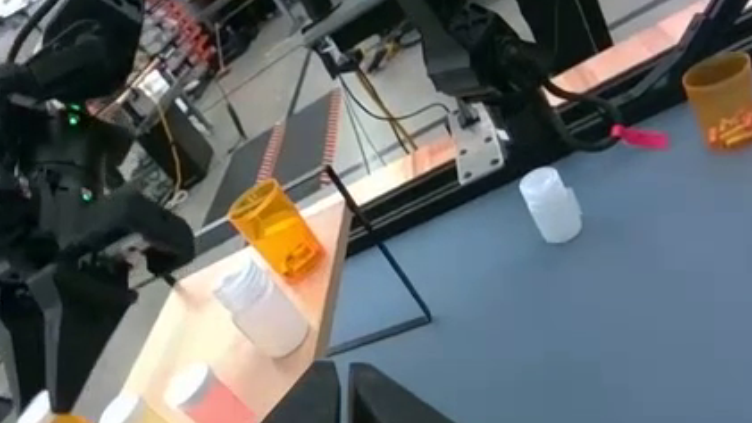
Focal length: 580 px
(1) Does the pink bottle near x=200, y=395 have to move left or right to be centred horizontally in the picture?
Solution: right
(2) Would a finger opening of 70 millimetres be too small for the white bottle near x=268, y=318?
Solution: no
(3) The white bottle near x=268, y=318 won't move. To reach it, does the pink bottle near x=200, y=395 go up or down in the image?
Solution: up
